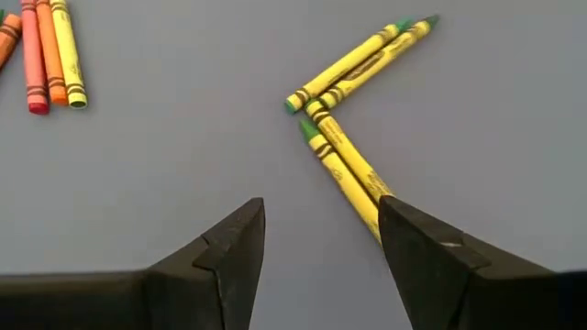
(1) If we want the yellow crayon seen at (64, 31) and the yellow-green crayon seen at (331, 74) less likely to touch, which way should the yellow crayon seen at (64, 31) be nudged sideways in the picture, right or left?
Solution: left
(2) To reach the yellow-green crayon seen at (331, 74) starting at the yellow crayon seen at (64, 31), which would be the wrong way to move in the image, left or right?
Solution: left
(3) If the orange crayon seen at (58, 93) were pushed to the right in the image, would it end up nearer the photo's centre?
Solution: yes
